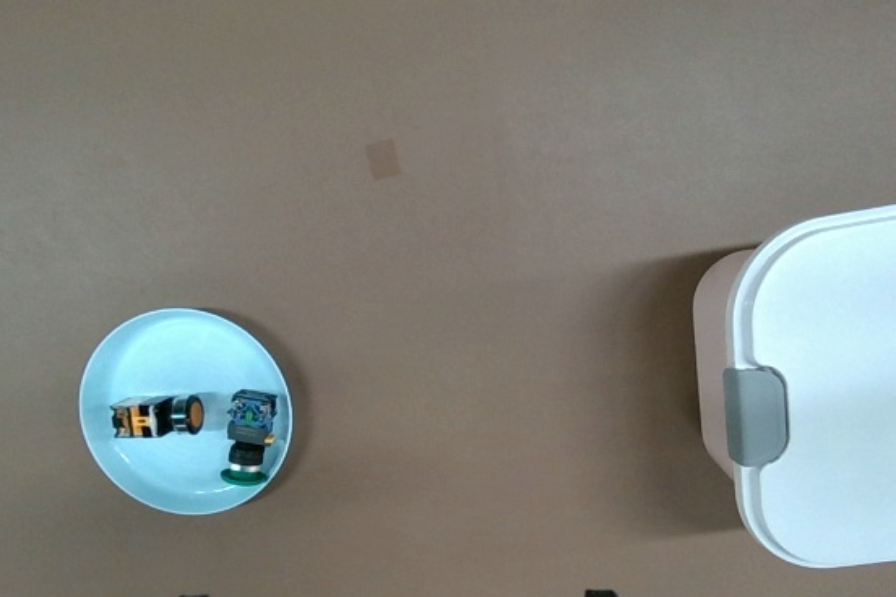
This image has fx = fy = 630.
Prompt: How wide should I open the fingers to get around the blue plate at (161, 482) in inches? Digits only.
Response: 7.3

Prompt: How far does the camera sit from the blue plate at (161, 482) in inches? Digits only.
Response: 22.4

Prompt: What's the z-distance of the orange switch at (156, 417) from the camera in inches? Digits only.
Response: 20.5

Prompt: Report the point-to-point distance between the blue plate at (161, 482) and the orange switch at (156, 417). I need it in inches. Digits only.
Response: 3.2

